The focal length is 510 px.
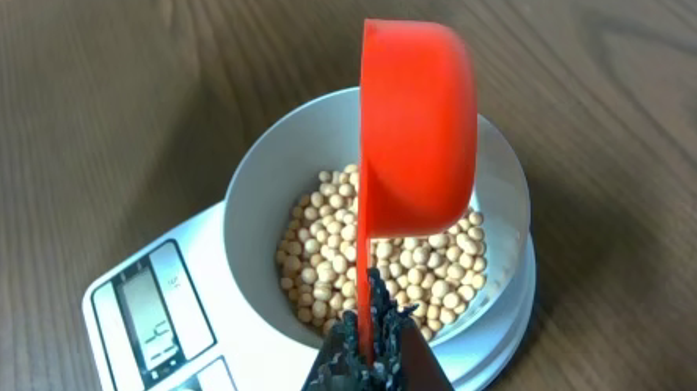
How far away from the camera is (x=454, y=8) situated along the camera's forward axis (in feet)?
1.191

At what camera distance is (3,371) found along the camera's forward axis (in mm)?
280

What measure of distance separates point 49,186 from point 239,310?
18.4 cm

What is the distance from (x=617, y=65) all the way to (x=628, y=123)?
0.046m

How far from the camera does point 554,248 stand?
0.261 m

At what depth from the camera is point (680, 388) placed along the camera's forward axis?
0.721 feet

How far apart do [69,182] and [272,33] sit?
6.91 inches

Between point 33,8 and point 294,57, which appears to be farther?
point 33,8

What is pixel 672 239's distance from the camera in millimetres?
252

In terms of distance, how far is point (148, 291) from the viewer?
0.269 metres

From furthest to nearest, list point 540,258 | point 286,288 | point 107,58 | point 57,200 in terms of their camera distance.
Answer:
point 107,58
point 57,200
point 540,258
point 286,288

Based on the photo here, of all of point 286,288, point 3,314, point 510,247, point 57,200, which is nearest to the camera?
point 510,247

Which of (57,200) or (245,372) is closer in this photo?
(245,372)

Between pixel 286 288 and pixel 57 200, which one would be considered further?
pixel 57 200

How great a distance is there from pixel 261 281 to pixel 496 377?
0.384ft

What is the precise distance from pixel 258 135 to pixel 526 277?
192 mm

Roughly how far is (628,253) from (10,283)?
34.9 cm

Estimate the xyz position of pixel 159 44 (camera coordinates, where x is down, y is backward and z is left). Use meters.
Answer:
(-0.118, -0.398, 0.148)

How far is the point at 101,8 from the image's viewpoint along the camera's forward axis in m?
0.435

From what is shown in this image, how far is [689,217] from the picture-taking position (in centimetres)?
25.6

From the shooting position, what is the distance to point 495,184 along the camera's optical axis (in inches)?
8.05

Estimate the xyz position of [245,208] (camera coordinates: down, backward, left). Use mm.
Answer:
(5, -217, 43)

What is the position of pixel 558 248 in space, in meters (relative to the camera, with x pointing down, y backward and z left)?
(0.027, -0.260, -0.108)
